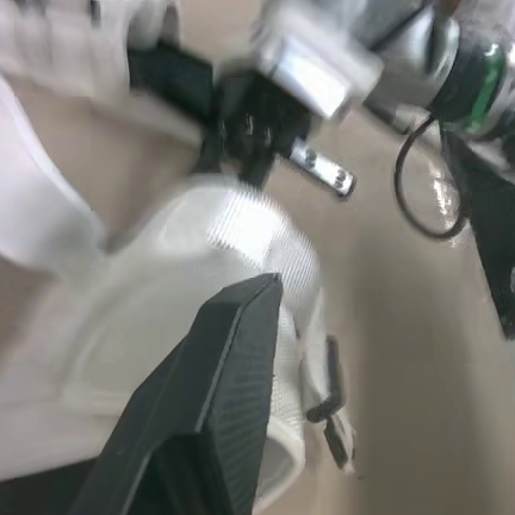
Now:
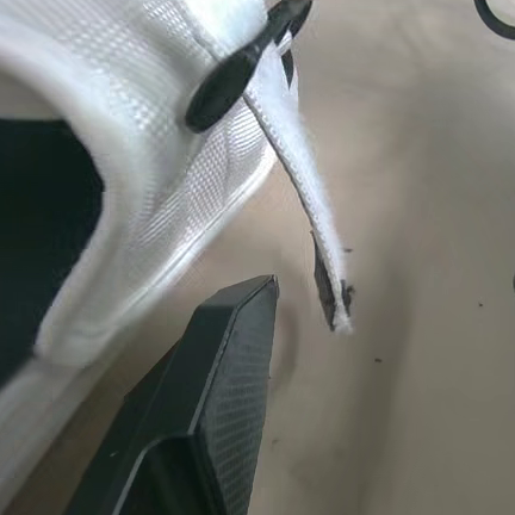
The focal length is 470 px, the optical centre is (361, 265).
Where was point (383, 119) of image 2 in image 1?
[327, 272]
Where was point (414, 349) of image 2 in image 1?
[367, 463]
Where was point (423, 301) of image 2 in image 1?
[369, 426]
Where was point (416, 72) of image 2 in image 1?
[346, 219]
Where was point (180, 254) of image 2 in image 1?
hidden
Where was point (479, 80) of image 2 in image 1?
[391, 220]
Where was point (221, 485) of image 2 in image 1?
on the gripper
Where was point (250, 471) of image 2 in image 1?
on the gripper
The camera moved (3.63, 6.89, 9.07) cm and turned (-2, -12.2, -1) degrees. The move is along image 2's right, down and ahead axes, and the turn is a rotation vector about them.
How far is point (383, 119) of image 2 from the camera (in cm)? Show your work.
In image 1: (327, 272)
Lens distortion: small
With the camera's turn undone = (327, 272) rotated by (2, 12.2, 1) degrees = (428, 256)
Shift in y = 256 - 119 = 137 px
Pixels from centre = 256 - 265 = -9 px
Depth = (focal length * move down - pixels from centre * move ahead) / shift = (470 * 6.89 - (-9) * 9.07) / 137 = (3238.3 - (-81.63)) / 137 = 3319.93 / 137 = 24.2 cm
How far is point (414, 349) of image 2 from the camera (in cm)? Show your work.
In image 1: (367, 463)
Lens distortion: small
With the camera's turn undone = (367, 463) rotated by (2, 12.2, 1) degrees = (465, 450)
Shift in y = 450 - 349 = 101 px
Pixels from centre = 450 - 265 = 185 px
Depth = (focal length * move down - pixels from centre * move ahead) / shift = (470 * 6.89 - 185 * 9.07) / 101 = (3238.3 - 1677.95) / 101 = 1560.35 / 101 = 15.4 cm
